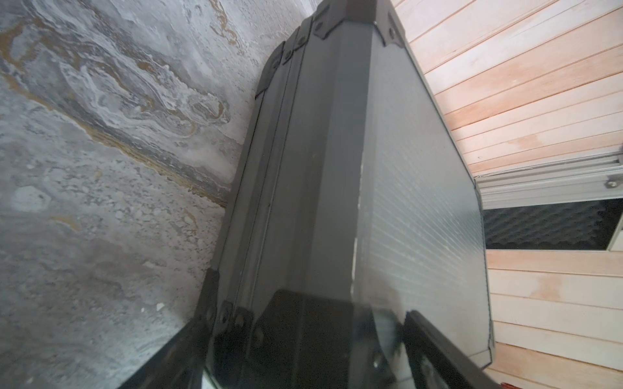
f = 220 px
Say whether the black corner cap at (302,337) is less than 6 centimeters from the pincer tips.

yes

